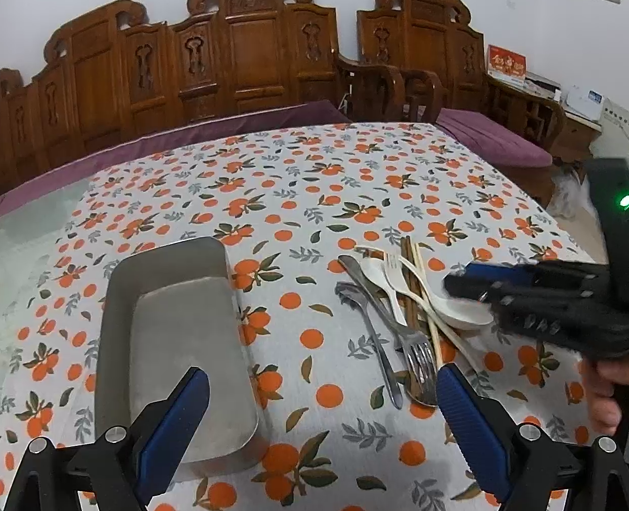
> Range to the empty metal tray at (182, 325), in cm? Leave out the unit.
27.8
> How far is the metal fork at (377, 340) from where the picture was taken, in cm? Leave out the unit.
26.7
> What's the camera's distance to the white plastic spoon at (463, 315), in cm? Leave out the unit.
26.1
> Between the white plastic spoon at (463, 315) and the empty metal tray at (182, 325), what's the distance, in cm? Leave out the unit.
26.8
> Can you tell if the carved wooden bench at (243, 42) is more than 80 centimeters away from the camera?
Yep.
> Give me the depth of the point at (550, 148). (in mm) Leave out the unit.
992
